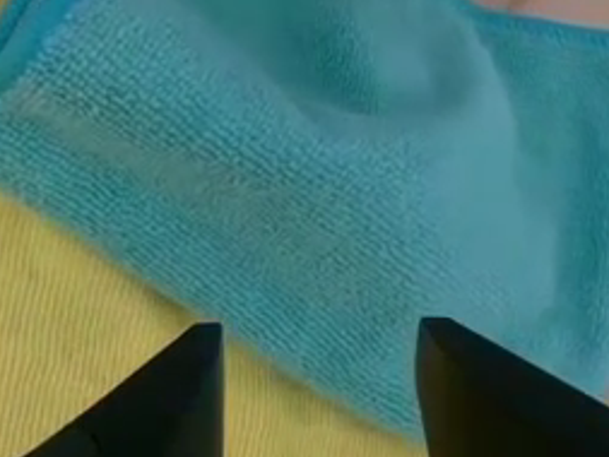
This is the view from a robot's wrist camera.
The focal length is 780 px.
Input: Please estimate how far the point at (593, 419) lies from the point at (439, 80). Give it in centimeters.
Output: Estimated: 16.5 centimeters.
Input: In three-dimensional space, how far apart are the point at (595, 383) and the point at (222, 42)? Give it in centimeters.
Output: Just about 14.9 centimeters.
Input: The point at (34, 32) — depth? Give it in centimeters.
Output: Its depth is about 16.6 centimeters.
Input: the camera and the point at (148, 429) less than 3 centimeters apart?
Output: no
